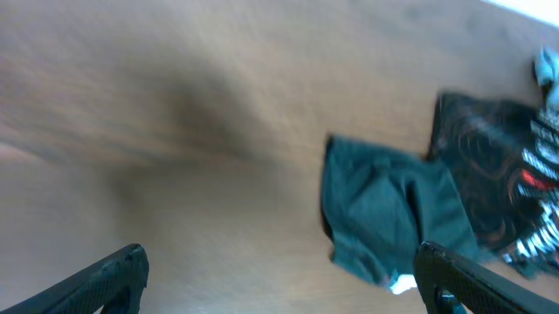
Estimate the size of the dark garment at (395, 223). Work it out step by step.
True size ~ 13.2 cm
Edges: (371, 144), (411, 273)
Size in the image = sqrt((411 - 371)**2 + (273 - 144)**2) = 135 px
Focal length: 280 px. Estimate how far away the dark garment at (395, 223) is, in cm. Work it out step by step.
Distance = focal length * true size / size in the image = 280 * 13.2 / 135 = 27.4 cm
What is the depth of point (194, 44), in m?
0.26
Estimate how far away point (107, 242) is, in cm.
19.0
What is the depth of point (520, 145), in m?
0.41
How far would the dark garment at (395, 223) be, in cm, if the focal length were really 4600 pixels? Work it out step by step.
Distance = focal length * true size / size in the image = 4600 * 13.2 / 135 = 449.8 cm
